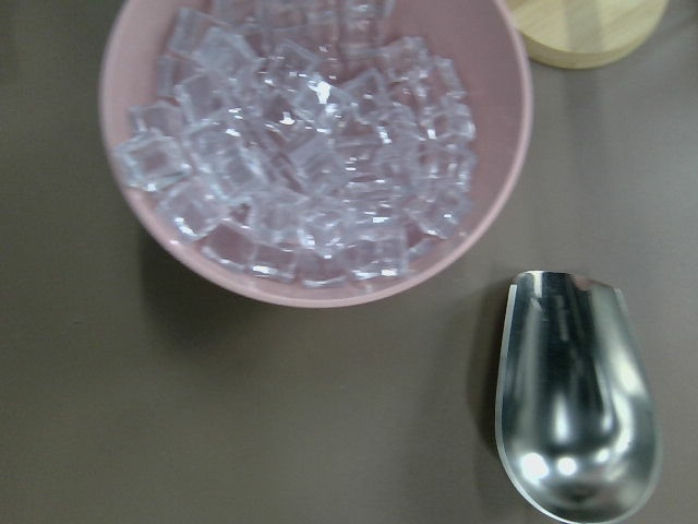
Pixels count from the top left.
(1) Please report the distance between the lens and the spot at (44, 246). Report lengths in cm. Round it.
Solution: Depth: 31 cm.
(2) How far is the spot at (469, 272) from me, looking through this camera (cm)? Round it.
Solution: I'd say 34 cm.
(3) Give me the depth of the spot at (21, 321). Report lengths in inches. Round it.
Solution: 12 in, roughly.
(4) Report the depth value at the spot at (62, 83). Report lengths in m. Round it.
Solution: Depth: 0.33 m.
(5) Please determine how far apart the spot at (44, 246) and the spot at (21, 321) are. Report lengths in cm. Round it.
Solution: My estimate is 5 cm.
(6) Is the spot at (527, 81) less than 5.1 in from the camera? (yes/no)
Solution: No.
